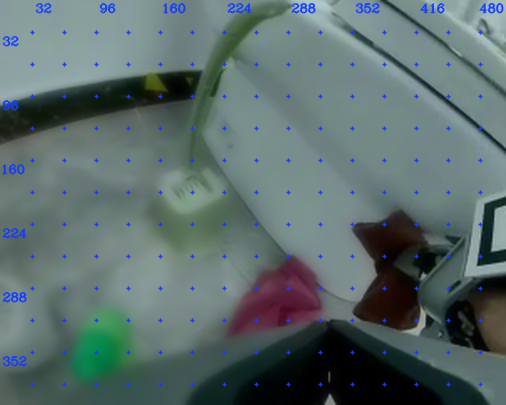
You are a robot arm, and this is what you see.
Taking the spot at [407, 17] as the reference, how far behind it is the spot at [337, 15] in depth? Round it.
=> 3 in
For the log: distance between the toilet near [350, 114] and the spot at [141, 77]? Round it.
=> 23 in
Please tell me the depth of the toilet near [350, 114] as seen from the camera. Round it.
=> 9 in
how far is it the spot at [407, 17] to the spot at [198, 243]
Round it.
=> 17 in
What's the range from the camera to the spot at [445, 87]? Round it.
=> 6 in
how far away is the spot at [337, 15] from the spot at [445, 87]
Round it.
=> 6 in
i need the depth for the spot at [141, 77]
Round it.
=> 24 in
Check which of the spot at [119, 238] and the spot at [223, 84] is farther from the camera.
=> The spot at [223, 84]
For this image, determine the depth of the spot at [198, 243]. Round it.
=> 18 in
